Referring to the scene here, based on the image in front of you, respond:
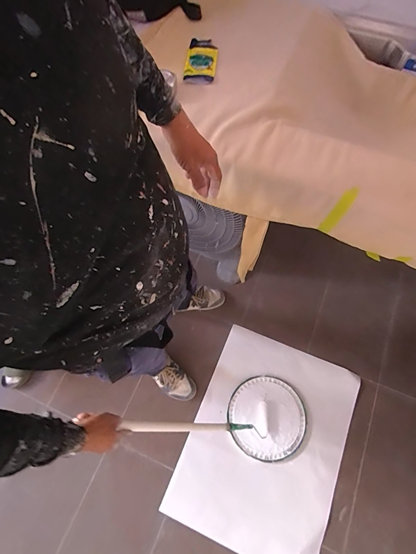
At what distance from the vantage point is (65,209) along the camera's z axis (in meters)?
0.199

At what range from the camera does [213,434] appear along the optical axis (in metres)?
1.230

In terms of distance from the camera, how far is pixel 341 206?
59.2 cm

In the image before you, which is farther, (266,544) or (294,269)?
(294,269)

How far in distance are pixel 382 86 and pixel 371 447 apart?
50.09 inches

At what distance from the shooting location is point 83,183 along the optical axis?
204 mm

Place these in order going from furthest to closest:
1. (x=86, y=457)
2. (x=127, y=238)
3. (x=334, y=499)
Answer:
(x=86, y=457), (x=334, y=499), (x=127, y=238)

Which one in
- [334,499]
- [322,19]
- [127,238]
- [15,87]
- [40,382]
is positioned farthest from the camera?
[40,382]

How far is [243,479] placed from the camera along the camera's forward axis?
115.4 cm

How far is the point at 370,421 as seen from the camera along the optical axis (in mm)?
1262

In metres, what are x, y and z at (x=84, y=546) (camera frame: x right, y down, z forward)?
(-0.490, 1.071, 1.218)

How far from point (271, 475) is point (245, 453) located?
0.120m

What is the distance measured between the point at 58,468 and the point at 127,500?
53.0 centimetres

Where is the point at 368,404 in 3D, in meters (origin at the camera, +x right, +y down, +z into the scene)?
(0.671, 0.532, 1.285)

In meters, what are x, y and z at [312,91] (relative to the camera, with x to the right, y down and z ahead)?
(0.294, -0.520, 0.863)

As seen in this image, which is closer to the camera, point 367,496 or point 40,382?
point 367,496

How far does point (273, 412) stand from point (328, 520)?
0.416 metres

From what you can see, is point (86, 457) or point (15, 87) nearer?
point (15, 87)

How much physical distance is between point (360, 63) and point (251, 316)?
980 mm

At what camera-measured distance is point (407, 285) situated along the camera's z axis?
57.83 inches

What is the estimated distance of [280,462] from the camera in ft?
3.908

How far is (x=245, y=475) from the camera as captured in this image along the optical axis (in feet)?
3.814

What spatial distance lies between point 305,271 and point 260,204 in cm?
81.9
